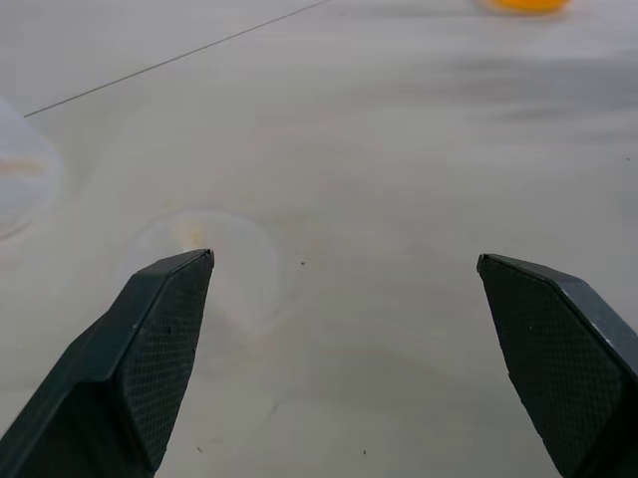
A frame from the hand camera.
### I'd like the distance from the camera to the spot at pixel (494, 284). (Unit: cm)
9.5 centimeters

### How far does the camera sit from the spot at pixel (553, 286) (cm)?
7.1 centimeters

### Estimate the distance between the camera and the spot at pixel (69, 380). (Unit: cm)
5.5 centimeters

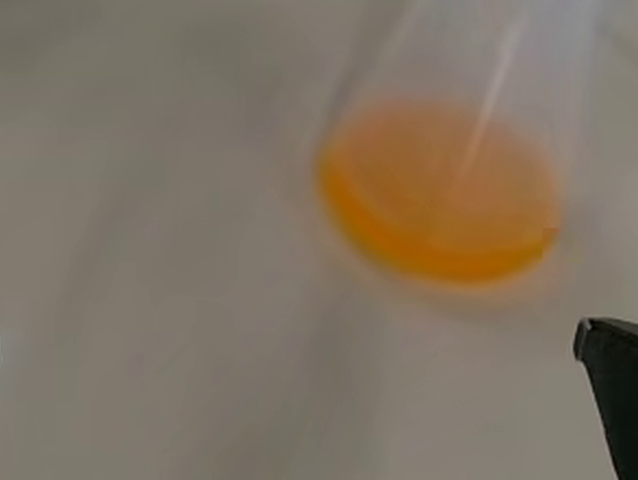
### I'd like the distance from the camera to the spot at pixel (291, 196). (Unit: cm)
30.9 centimeters

### How far does the camera sit from the spot at pixel (335, 285) (cm)?
28.3 centimeters

### Estimate the distance between the camera and the spot at pixel (311, 213). (Unit: cm)
30.4 centimeters

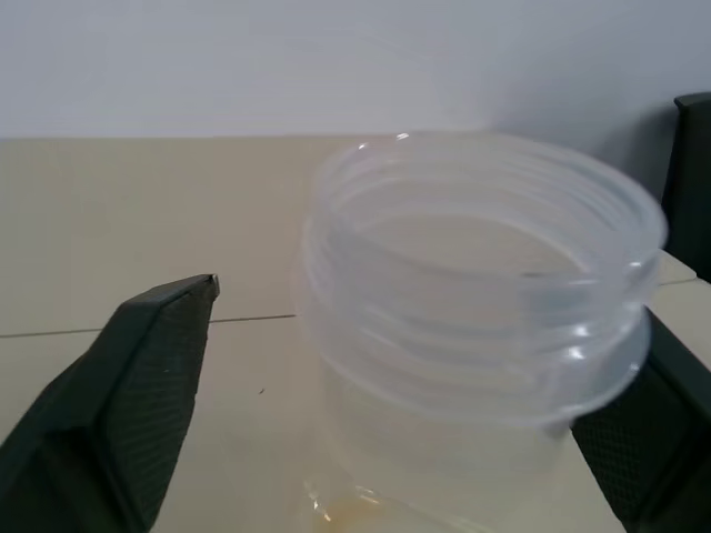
### I'd like the distance from the camera to the spot at pixel (672, 476). (Unit: cm)
6.4 centimeters

### How far does the camera sit from the spot at pixel (127, 370) (cm)?
6.0 centimeters

### Estimate the distance between the camera and the spot at pixel (677, 450). (Unit: cm)
6.3 centimeters

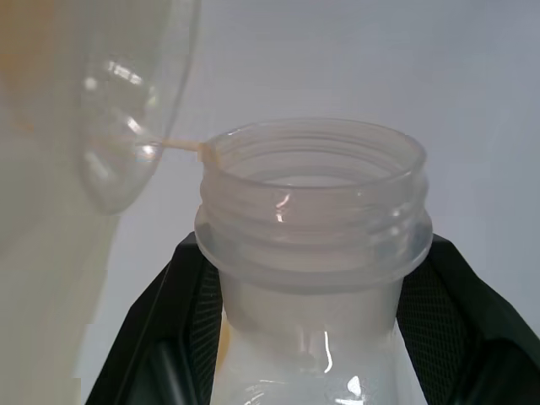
### I'd like the distance from the camera to the spot at pixel (245, 330). (Unit: cm)
8.6 centimeters

### How far does the camera sit from the spot at pixel (406, 289) (cm)?
7.8 centimeters

### Estimate the distance between the camera and the spot at pixel (144, 311). (Unit: cm)
6.5 centimeters

